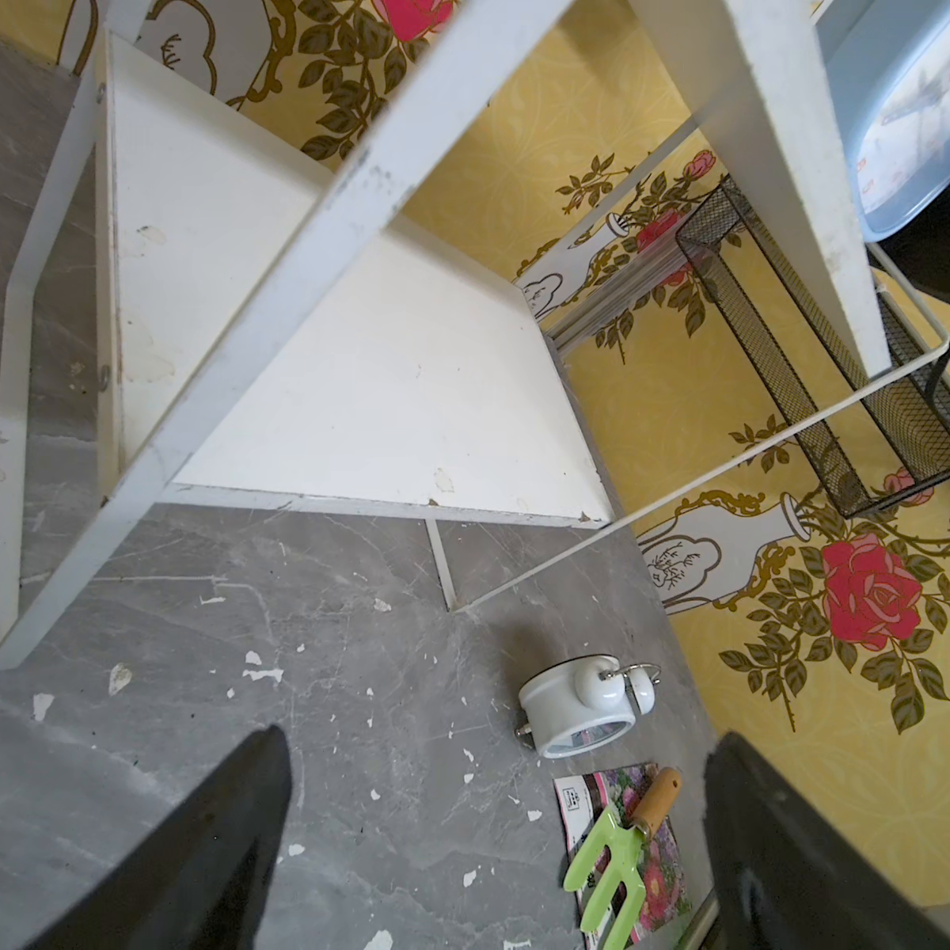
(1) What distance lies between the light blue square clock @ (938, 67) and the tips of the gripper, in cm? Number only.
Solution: 25.9
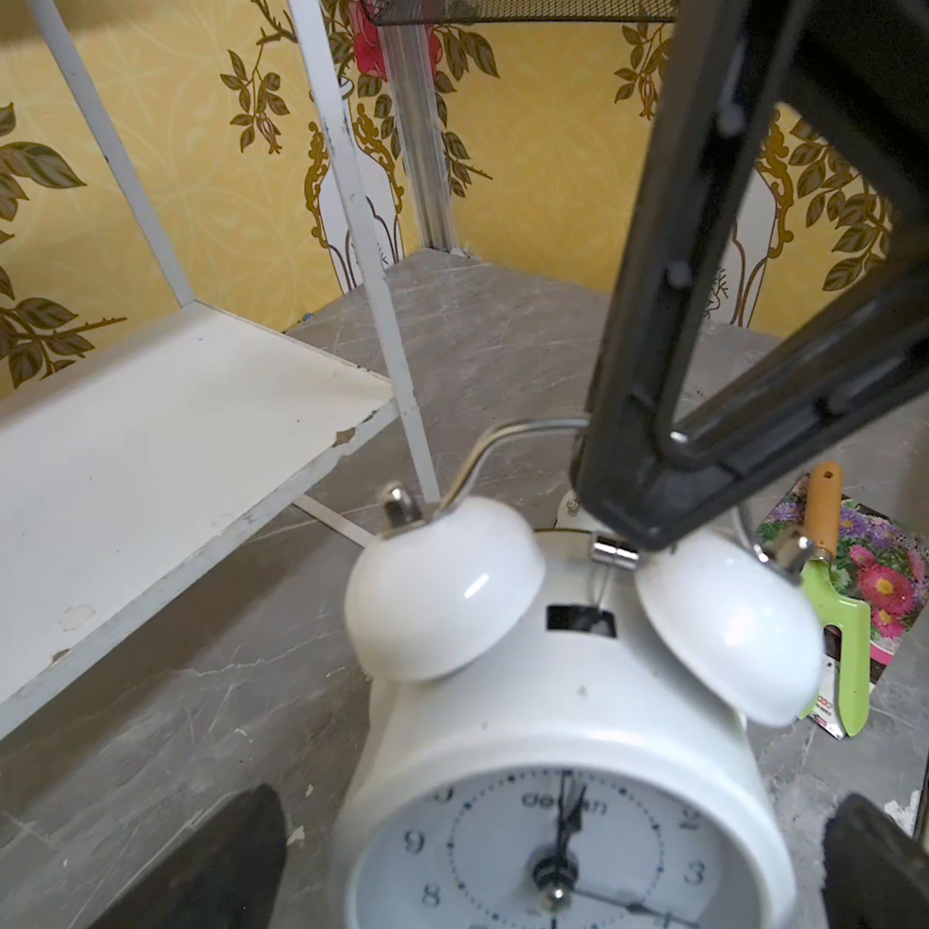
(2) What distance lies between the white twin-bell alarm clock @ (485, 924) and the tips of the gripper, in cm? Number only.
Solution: 2.4
